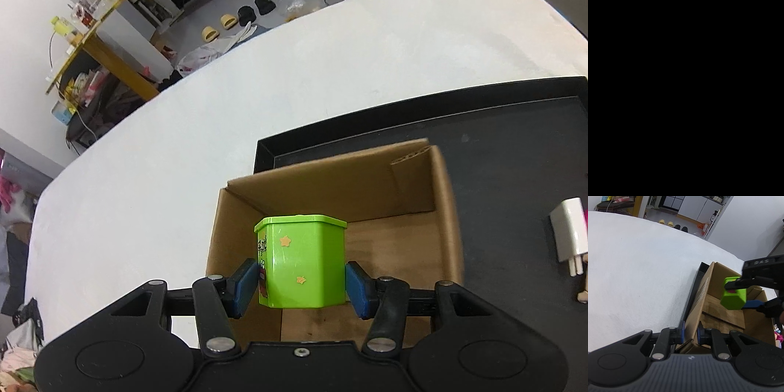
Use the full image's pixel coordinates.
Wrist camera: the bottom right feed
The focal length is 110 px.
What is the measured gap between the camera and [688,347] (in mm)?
118

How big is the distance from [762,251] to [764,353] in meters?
1.689

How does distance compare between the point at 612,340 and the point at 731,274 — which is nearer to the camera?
the point at 612,340

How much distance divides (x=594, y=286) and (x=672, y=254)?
0.261 m

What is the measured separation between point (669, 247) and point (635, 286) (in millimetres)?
219

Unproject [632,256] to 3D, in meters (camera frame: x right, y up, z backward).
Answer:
(-0.155, 0.109, -0.289)

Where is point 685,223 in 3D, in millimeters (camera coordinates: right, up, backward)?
(-19, 1400, -1937)

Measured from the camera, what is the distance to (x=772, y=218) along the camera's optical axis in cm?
85.5

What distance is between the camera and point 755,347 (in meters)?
0.059

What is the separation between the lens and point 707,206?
70.49 inches

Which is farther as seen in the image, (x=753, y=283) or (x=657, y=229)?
(x=657, y=229)

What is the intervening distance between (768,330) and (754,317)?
0.198 feet

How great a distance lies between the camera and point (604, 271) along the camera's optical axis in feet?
0.735

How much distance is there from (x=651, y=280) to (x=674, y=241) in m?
0.255

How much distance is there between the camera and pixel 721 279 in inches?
10.02

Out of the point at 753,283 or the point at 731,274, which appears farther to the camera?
the point at 731,274

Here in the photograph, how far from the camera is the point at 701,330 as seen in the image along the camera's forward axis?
10.6 centimetres

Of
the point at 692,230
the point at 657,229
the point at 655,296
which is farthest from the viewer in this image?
the point at 692,230

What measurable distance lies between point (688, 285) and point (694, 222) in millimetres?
2377

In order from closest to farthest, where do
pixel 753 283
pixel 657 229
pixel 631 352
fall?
pixel 631 352 < pixel 753 283 < pixel 657 229

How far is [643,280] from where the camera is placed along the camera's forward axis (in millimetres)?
253

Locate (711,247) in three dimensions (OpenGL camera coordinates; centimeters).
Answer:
(12.2, 23.2, -52.2)

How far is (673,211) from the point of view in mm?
2208
